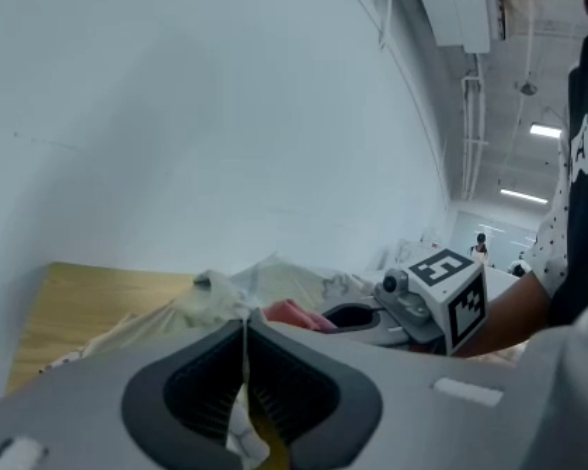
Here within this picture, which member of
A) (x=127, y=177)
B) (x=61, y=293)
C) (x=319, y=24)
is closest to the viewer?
(x=61, y=293)

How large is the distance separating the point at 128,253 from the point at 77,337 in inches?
9.68

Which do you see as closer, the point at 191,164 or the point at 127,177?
the point at 127,177

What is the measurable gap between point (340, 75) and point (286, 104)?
36.7 centimetres

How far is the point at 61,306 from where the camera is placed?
0.210 meters

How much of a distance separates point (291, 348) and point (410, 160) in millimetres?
1950

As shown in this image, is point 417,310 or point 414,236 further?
point 414,236

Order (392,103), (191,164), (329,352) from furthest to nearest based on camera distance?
1. (392,103)
2. (191,164)
3. (329,352)

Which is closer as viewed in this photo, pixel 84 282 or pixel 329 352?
pixel 329 352

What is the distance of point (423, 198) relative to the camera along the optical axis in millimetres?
2265

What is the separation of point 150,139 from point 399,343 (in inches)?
20.93

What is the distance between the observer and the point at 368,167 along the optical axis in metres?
1.100

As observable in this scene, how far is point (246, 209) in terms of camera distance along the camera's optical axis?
609mm

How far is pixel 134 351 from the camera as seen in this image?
0.207 ft

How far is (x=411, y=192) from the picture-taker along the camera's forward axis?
6.107ft

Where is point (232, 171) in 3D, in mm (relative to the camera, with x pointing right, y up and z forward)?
(-164, 172, 538)

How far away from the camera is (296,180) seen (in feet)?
2.389

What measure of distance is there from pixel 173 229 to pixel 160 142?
21.4 centimetres

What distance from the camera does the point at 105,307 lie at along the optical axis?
0.900 feet

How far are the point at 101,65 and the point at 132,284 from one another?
0.479 meters

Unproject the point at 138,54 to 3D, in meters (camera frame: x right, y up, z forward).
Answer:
(-0.309, 0.385, 0.271)

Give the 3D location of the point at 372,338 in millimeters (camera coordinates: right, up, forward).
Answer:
(70, -89, 177)

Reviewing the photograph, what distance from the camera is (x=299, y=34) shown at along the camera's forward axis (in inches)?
21.83
